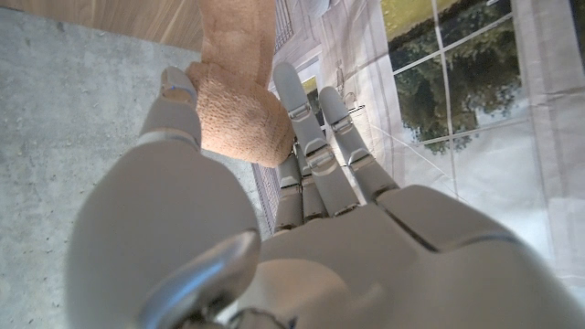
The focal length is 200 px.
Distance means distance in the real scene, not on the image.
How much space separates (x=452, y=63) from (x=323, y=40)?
286mm

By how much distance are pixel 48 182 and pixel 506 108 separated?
0.908 m

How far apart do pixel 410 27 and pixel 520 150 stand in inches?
9.47

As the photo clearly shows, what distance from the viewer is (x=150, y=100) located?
663 mm

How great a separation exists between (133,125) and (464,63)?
0.807m

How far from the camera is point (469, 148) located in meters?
0.289

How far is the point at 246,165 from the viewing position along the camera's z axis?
0.899 m

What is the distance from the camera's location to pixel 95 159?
564mm

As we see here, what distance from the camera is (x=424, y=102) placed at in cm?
34.8

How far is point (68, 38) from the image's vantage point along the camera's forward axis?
54.2cm

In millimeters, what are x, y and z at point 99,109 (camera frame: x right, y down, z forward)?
(-534, -156, 575)

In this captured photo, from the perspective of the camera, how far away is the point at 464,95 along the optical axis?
298 mm

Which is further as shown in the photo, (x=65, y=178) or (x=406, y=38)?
(x=65, y=178)

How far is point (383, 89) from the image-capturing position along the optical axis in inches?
15.69

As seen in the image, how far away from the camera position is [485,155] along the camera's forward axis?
0.899 feet

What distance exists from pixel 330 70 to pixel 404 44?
174mm

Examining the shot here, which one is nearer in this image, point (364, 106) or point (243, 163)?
point (364, 106)

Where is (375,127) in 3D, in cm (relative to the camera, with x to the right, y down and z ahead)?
(18.2, -8.0, 42.4)

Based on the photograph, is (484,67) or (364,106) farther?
(364,106)

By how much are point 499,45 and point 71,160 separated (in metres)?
0.895

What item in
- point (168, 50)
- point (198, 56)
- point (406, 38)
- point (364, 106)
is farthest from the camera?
point (198, 56)

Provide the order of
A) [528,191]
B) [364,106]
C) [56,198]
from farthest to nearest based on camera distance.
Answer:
1. [56,198]
2. [364,106]
3. [528,191]

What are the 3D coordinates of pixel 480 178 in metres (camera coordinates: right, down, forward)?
(0.263, 0.012, 0.278)
